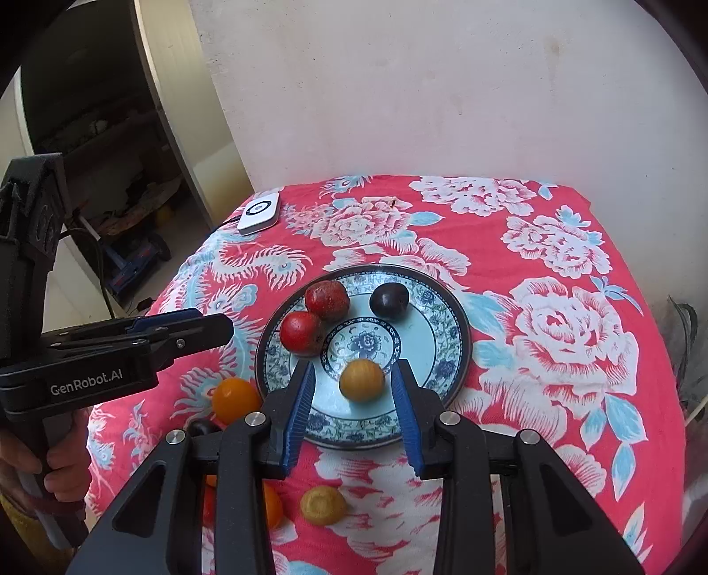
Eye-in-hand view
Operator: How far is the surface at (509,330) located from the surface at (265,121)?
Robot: roughly 44.1 centimeters
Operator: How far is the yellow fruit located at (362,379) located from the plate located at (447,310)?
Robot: roughly 8.1 centimeters
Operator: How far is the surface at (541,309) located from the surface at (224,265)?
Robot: roughly 33.8 centimeters
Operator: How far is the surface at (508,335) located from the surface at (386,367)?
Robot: roughly 9.0 centimeters
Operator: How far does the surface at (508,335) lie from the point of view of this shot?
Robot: Close to 16.8 centimeters.
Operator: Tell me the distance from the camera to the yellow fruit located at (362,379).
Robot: I'd estimate 14.5 centimeters.
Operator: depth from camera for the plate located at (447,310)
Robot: It's 18.4 centimeters away.
